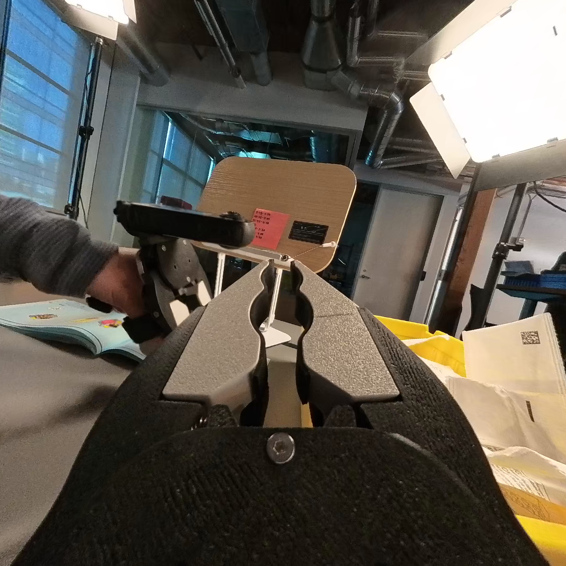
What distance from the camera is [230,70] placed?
2.575 metres

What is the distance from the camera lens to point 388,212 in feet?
12.794

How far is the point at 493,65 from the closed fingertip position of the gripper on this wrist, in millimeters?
652

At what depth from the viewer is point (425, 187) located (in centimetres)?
367.0

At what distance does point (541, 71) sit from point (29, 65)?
13.271 ft

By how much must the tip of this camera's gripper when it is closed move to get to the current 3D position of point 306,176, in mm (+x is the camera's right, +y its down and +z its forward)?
(48, -204, 333)

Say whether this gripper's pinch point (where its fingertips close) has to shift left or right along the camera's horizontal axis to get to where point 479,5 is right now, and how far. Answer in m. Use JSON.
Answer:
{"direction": "right", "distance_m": 0.331}

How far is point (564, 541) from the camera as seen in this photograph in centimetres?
11.9

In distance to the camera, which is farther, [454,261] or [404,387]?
[454,261]

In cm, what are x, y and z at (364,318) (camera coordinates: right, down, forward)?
(3.1, 1.3, 9.0)

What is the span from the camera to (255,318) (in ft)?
0.315

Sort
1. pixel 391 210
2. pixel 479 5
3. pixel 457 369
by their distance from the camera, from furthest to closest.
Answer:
pixel 391 210
pixel 479 5
pixel 457 369

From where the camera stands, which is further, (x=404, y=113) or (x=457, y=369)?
(x=404, y=113)

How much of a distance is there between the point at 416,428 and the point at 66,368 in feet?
1.050

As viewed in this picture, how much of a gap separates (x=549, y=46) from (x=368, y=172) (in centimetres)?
380.4

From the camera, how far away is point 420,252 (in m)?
3.806

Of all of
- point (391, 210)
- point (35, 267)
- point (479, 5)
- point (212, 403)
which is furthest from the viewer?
point (391, 210)

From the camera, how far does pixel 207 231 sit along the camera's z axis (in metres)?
0.212

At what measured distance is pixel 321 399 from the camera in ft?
0.231

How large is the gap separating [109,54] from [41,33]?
2.277ft

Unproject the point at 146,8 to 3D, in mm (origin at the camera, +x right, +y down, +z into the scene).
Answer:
(-1480, -2981, 2578)

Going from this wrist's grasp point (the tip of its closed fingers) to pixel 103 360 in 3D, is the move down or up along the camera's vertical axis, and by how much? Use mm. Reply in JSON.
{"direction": "down", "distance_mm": 103}

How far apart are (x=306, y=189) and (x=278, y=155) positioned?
463.0cm

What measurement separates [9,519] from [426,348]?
400 millimetres

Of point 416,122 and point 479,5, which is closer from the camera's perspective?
point 479,5

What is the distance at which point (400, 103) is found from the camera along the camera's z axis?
2.392 meters

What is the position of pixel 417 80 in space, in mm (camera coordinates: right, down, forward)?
(1397, -2108, 2470)
